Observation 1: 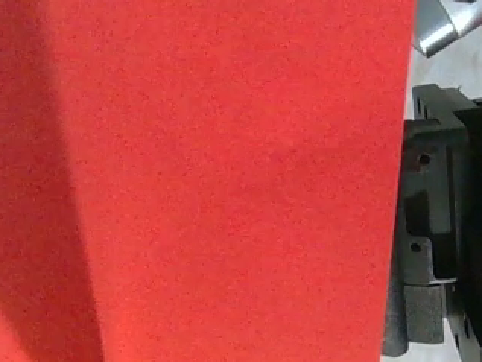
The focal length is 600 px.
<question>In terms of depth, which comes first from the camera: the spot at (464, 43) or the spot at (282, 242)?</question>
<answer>the spot at (282, 242)</answer>
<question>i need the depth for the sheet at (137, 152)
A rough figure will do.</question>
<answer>80 mm</answer>
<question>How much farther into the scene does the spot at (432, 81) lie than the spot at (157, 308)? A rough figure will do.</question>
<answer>222 mm</answer>
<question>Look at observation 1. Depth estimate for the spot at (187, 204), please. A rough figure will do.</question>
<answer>82 mm</answer>
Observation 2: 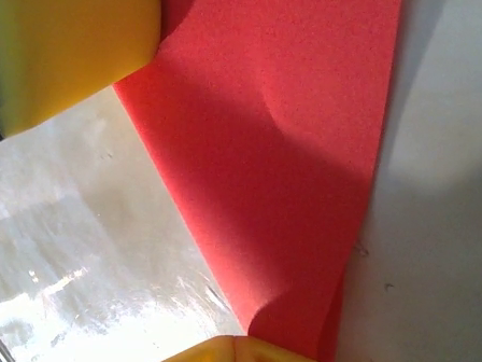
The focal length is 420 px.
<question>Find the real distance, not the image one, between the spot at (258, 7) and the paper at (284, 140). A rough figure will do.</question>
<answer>24 mm</answer>
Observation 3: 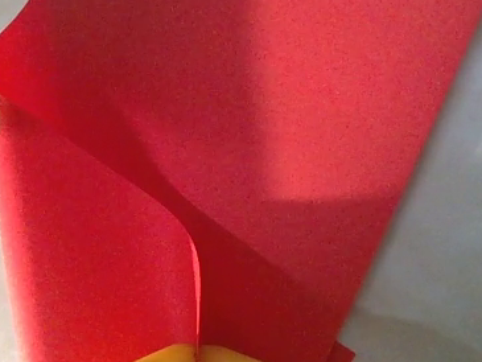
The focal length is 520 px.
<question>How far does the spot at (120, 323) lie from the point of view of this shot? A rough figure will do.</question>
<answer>102 mm</answer>
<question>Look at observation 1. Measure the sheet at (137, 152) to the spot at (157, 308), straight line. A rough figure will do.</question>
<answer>23 mm</answer>
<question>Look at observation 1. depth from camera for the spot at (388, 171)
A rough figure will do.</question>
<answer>80 mm</answer>
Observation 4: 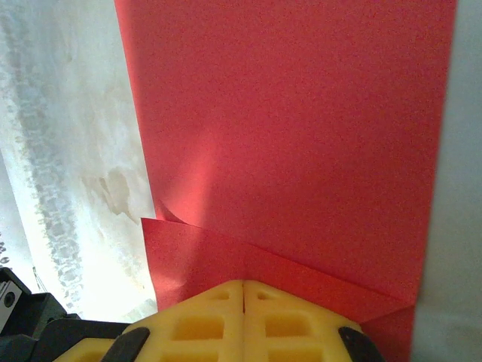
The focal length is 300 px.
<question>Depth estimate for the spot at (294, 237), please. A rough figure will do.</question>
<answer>73 mm</answer>
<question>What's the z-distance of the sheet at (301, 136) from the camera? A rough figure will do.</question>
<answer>65 mm</answer>
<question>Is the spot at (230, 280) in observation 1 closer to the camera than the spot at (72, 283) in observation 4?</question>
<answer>yes</answer>
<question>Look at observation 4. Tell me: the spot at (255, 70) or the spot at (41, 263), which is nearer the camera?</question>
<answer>the spot at (255, 70)</answer>
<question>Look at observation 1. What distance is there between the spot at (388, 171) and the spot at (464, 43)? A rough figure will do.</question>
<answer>287 mm</answer>
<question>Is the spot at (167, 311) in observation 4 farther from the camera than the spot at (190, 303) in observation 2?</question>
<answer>no</answer>
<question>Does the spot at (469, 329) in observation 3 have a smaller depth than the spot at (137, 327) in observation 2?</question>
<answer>yes</answer>
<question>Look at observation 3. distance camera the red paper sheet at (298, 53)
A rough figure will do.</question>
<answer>93 mm</answer>
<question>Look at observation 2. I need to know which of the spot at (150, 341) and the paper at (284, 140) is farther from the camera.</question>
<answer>the spot at (150, 341)</answer>
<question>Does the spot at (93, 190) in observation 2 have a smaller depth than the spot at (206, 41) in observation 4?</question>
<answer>no</answer>
